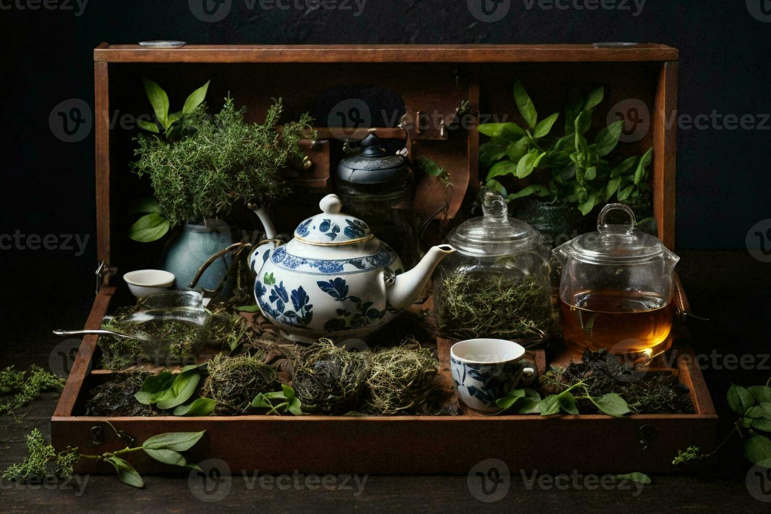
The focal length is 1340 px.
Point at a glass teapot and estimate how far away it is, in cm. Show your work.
Location: (616, 288)
Edge pixels: (607, 206), (625, 354)
Apparent span = √((625 − 607)² + (354 − 206)²) = 149 px
Actual span ≈ 17.5 cm
Depth = focal length × actual span ÷ apparent span = 1340 × 17.5 ÷ 149 = 157.4 cm
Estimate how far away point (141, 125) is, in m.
1.74
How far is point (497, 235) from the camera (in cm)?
159.7
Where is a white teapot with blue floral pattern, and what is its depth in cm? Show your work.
Location: (334, 277)
Edge pixels: (257, 276), (429, 277)
Apparent span = √((429 − 257)² + (277 − 276)²) = 172 px
Actual span ≈ 20.2 cm
Depth = focal length × actual span ÷ apparent span = 1340 × 20.2 ÷ 172 = 157.4 cm
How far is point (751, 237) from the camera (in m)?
2.01
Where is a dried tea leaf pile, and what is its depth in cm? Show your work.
Location: (621, 384)
Edge pixels: (547, 371), (692, 404)
Apparent span = √((692 − 547)² + (404 − 371)²) = 149 px
Actual span ≈ 16.4 cm
Depth = focal length × actual span ÷ apparent span = 1340 × 16.4 ÷ 149 = 147.5 cm
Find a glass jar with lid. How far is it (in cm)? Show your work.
Location: (494, 279)
Edge pixels: (493, 336), (494, 193)
Apparent span = √((494 − 493)² + (336 − 193)²) = 143 px
Actual span ≈ 17.2 cm
Depth = focal length × actual span ÷ apparent span = 1340 × 17.2 ÷ 143 = 161.2 cm
